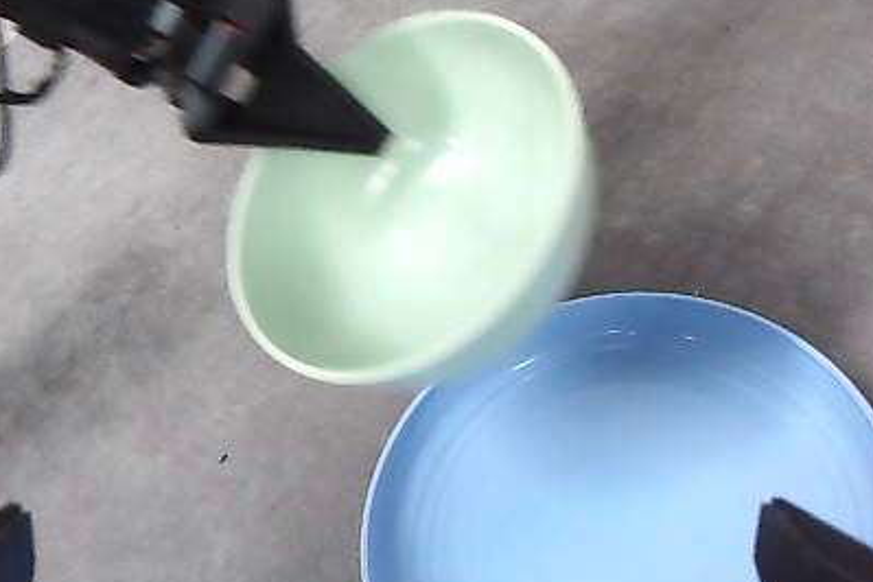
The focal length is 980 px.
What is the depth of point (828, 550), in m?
0.105
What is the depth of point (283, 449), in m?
0.465
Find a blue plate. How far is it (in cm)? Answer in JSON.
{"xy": [567, 495], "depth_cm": 39.7}
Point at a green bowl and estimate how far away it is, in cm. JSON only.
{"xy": [403, 265], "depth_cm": 39.6}
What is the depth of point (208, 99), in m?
0.348
